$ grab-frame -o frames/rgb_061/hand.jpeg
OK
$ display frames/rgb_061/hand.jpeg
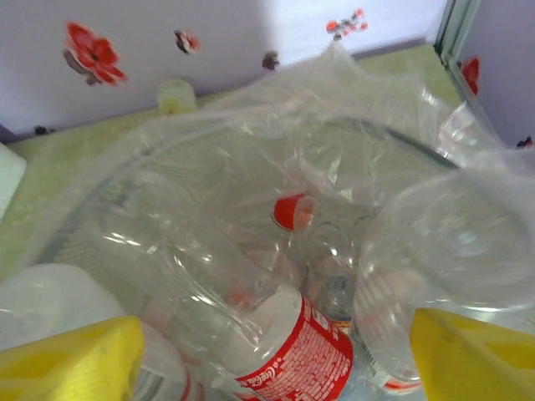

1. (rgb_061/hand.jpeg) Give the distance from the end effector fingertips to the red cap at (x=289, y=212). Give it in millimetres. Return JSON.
{"answer_mm": 141}
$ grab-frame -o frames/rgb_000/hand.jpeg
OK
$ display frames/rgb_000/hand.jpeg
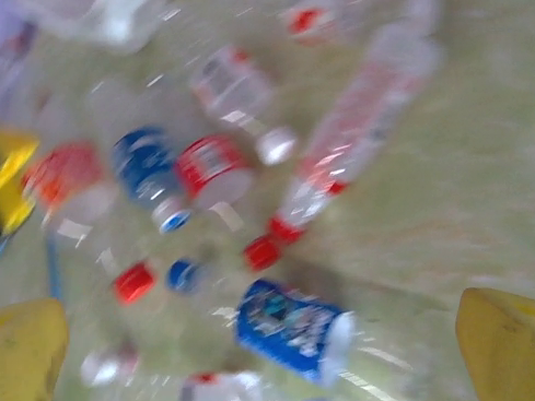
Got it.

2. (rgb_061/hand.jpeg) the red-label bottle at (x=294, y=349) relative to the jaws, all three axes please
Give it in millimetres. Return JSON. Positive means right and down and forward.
{"right_mm": 11, "down_mm": 72, "forward_mm": 54}
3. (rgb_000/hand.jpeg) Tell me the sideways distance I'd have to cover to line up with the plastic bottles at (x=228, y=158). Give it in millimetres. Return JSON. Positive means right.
{"right_mm": -25}
